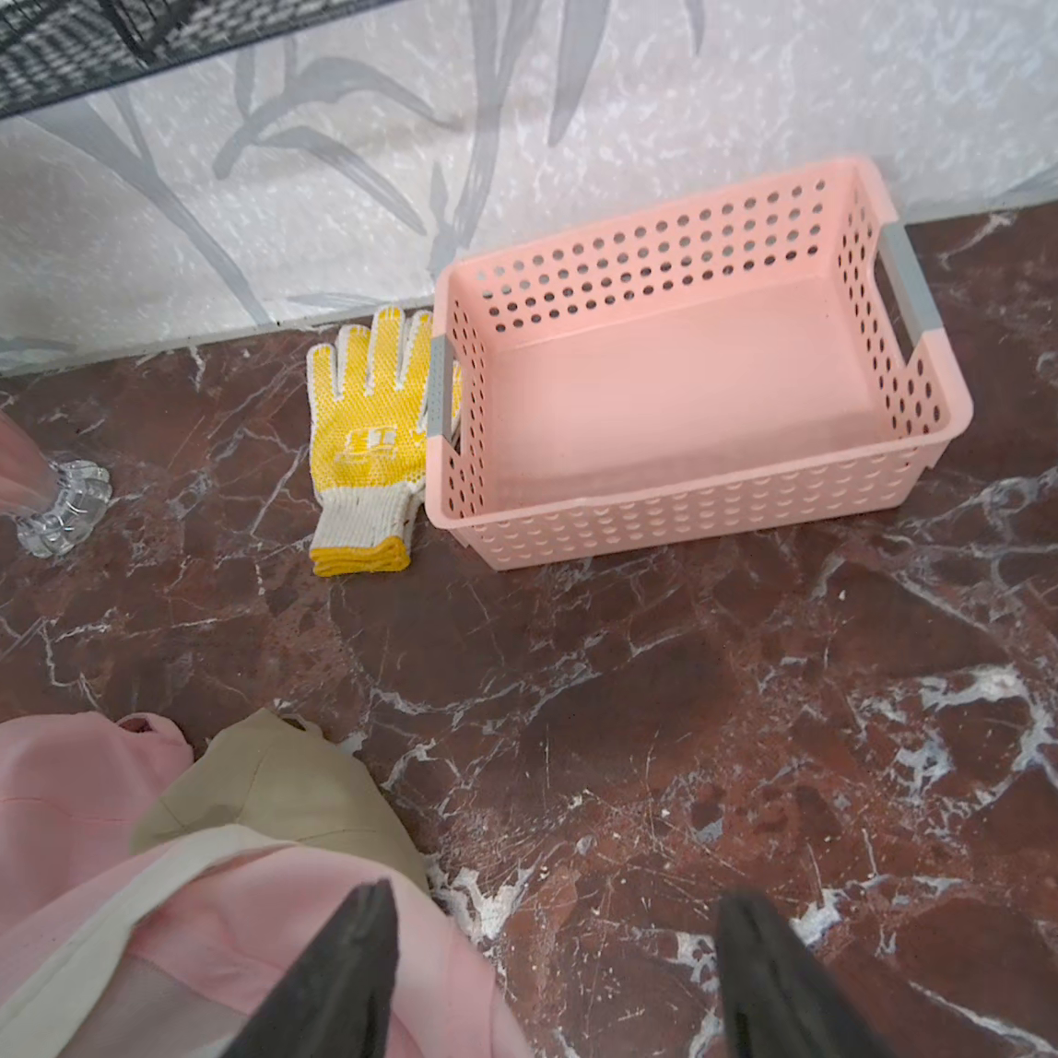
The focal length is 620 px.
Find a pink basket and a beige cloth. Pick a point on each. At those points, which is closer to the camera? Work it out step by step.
Pink basket: at (697, 382), depth ≈ 45.5 cm
Beige cloth: at (273, 781), depth ≈ 33.1 cm
Depths: 33.1 < 45.5
Answer: beige cloth
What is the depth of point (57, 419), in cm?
64.5
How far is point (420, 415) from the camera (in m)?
0.50
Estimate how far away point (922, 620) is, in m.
0.36
